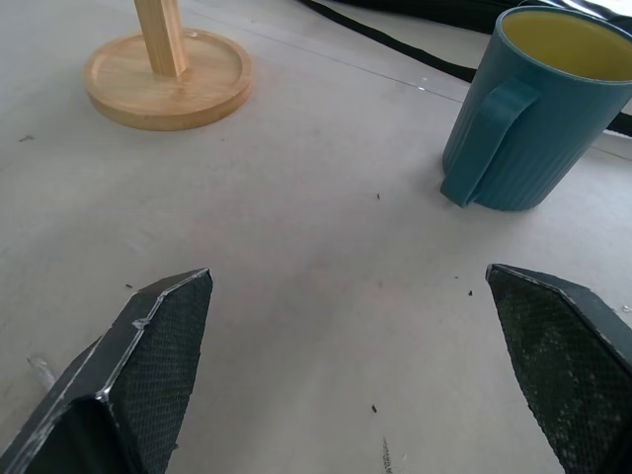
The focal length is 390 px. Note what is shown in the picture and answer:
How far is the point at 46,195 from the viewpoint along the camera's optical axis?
22.9cm

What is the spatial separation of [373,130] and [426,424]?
19.7 cm

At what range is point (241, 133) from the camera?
0.272 meters

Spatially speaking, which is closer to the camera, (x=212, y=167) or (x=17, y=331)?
(x=17, y=331)

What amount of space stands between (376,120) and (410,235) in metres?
0.106

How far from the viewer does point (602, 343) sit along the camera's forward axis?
0.063 m

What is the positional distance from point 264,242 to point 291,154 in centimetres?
7.4

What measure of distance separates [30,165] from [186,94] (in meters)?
0.110

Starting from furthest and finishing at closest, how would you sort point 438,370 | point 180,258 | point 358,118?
1. point 358,118
2. point 180,258
3. point 438,370

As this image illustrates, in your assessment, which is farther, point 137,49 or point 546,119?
point 137,49

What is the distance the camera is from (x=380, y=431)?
0.537ft

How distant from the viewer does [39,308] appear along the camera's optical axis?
188 mm

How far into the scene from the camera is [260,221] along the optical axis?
227mm

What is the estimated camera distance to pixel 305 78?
318mm

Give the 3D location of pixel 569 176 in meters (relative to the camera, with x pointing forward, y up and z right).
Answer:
(0.264, 0.041, 0.177)

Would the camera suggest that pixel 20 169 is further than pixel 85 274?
Yes

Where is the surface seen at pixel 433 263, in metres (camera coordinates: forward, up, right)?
(0.218, -0.015, 0.068)

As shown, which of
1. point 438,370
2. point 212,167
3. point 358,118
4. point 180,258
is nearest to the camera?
point 438,370

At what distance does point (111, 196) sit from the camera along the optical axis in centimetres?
23.2

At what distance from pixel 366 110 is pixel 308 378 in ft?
0.680

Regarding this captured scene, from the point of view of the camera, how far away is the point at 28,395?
0.541 ft

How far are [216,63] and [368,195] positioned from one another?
0.165m

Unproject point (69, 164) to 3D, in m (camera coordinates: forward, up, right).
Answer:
(0.245, 0.046, -0.153)
